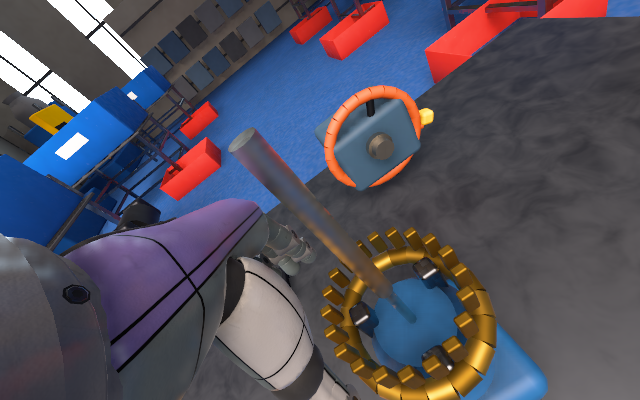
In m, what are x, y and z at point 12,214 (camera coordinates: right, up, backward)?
(-2.043, -0.096, -1.748)

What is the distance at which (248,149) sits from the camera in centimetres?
11.4

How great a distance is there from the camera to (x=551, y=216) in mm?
414

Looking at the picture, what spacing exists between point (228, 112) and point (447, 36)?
4.72m

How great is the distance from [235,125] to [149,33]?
5.72 meters

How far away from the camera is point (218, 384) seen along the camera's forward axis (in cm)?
55.4

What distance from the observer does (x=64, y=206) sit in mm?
2095

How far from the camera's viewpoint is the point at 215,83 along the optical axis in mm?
8847

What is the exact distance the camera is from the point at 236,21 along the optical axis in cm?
813.4

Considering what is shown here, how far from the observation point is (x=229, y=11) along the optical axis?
7.70m

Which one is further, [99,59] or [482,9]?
[99,59]

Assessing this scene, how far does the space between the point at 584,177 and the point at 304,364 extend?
0.55m

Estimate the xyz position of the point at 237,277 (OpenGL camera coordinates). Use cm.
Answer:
(-2.6, -2.5, -8.4)

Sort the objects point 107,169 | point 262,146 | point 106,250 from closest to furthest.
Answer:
point 106,250
point 262,146
point 107,169

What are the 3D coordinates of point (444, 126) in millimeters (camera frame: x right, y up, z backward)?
(316, 187, -668)

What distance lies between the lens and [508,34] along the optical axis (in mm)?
760

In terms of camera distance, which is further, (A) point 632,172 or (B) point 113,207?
(B) point 113,207

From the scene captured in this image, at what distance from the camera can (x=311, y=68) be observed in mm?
4391

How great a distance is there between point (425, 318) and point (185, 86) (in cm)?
992.6

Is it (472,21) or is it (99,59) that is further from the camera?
(99,59)

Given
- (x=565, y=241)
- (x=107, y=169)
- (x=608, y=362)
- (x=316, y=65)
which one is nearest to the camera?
(x=608, y=362)

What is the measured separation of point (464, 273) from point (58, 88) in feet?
38.13

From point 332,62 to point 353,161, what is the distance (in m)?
4.02
